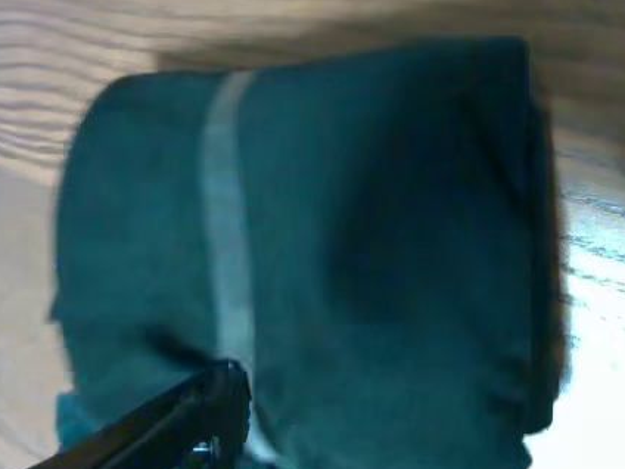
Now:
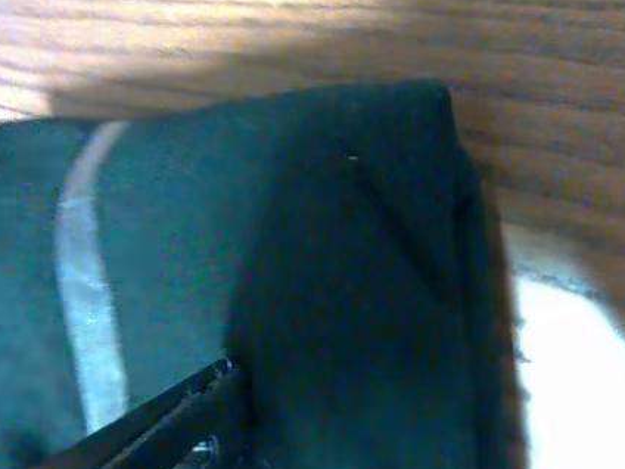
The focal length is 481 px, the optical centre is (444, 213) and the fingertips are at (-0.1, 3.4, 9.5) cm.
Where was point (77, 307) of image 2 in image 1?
[214, 213]
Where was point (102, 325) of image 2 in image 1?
[235, 226]
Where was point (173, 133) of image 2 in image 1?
[301, 76]
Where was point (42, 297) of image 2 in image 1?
[183, 206]
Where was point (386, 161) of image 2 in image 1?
[475, 97]
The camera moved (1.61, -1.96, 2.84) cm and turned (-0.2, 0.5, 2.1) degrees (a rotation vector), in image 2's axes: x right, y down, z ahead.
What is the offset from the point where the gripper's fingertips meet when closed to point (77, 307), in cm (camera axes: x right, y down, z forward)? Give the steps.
Match in image 1: (214, 213)
Lens distortion: small
With the camera's turn undone = (214, 213) rotated by (0.2, -0.5, -2.1) degrees = (209, 220)
Shift in x = 209 − 77 = 132 px
Pixels from centre = 209 − 444 = -235 px
Depth = (focal length × move right − pixels from centre × move ahead) ÷ shift = (481 × 1.61 − (-235) × 2.84) ÷ 132 = (774.41 − (-667.4)) ÷ 132 = 1441.81 ÷ 132 = 10.9 cm
Right of the camera ≈ -8.5 cm
Down from the camera ≈ 2.2 cm
From the fingertips = (right, down, depth) − fingertips = (-8.5, 2.2, 10.9) − (-0.1, 3.4, 9.5) = (-8.4, -1.2, 1.4) cm
Would closing now pinch that exact spot? no
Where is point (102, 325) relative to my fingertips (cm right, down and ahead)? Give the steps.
Match in image 1: (235, 226)
Lens distortion: small
With the camera's turn undone = (235, 226) rotated by (0.2, -0.5, -2.1) degrees = (231, 232)
Shift in x = 231 − 102 = 129 px
Pixels from centre = 231 − 444 = -213 px
Depth = (focal length × move right − pixels from centre × move ahead) ÷ shift = (481 × 1.61 − (-213) × 2.84) ÷ 129 = (774.41 − (-604.92)) ÷ 129 = 1379.33 ÷ 129 = 10.7 cm
Right of the camera = (x − centre x) × depth ÷ focal length = (102 − 444) × 10.7 ÷ 481 = -7.6 cm
Down from the camera = (y − centre y) × depth ÷ focal length = (325 − 213) × 10.7 ÷ 481 = 2.5 cm
From the fingertips = (right, down, depth) − fingertips = (-7.6, 2.5, 10.7) − (-0.1, 3.4, 9.5) = (-7.5, -0.9, 1.2) cm
Would closing now pinch that exact spot? no
